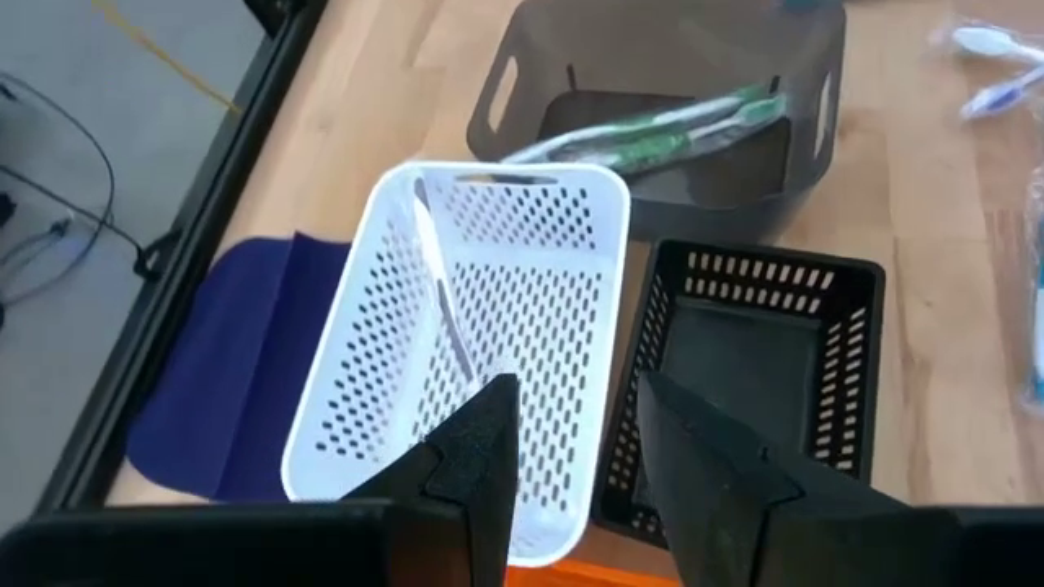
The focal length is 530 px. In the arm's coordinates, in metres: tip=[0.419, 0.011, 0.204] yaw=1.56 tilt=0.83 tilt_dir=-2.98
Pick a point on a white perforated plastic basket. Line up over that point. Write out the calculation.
White perforated plastic basket: pixel (530, 219)
Where the gripper would land: (613, 487)
Gap right in the image ~ -0.039 m
Gap up in the image ~ 0.158 m
Image right, in the arm's axes = (cos(yaw), sin(yaw)) = (cos(1.56), sin(1.56)) = (0.011, 1.000)
Image up, in the arm's axes = (-sin(yaw), cos(yaw)) = (-1.000, 0.011)
Move = gap right * image right + gap up * image up = -0.039 * (0.011, 1.000) + 0.158 * (-1.000, 0.011) = (-0.158, -0.037) m
New position = tip + move = (0.419, 0.011) + (-0.158, -0.037) = (0.261, -0.026) m
Distance to move = sqrt((-0.158)**2 + (-0.037)**2) = 0.162 m
Lined up before the move (within 0.02 m)? 0.162 >= 0.02, so no
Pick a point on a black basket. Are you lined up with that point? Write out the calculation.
Black basket: pixel (759, 323)
Where the gripper would land: (613, 487)
Gap right in the image ~ 0.089 m
Gap up in the image ~ 0.093 m
Image right, in the arm's axes = (cos(yaw), sin(yaw)) = (cos(1.56), sin(1.56)) = (0.011, 1.000)
Image up, in the arm's axes = (-sin(yaw), cos(yaw)) = (-1.000, 0.011)
Move = gap right * image right + gap up * image up = 0.089 * (0.011, 1.000) + 0.093 * (-1.000, 0.011) = (-0.092, 0.090) m
New position = tip + move = (0.419, 0.011) + (-0.092, 0.090) = (0.327, 0.101) m
Distance to move = sqrt((-0.092)**2 + 0.090**2) = 0.129 m
Lined up (within 0.02 m)? 0.129 >= 0.02, so no
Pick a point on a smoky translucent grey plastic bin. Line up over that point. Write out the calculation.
Smoky translucent grey plastic bin: pixel (604, 59)
Where the gripper would land: (613, 487)
Gap right in the image ~ 0.015 m
Gap up in the image ~ 0.289 m
Image right, in the arm's axes = (cos(yaw), sin(yaw)) = (cos(1.56), sin(1.56)) = (0.011, 1.000)
Image up, in the arm's axes = (-sin(yaw), cos(yaw)) = (-1.000, 0.011)
Move = gap right * image right + gap up * image up = 0.015 * (0.011, 1.000) + 0.289 * (-1.000, 0.011) = (-0.289, 0.018) m
New position = tip + move = (0.419, 0.011) + (-0.289, 0.018) = (0.130, 0.029) m
Distance to move = sqrt((-0.289)**2 + 0.018**2) = 0.290 m
Lined up before the move (within 0.02 m)? 0.290 >= 0.02, so no
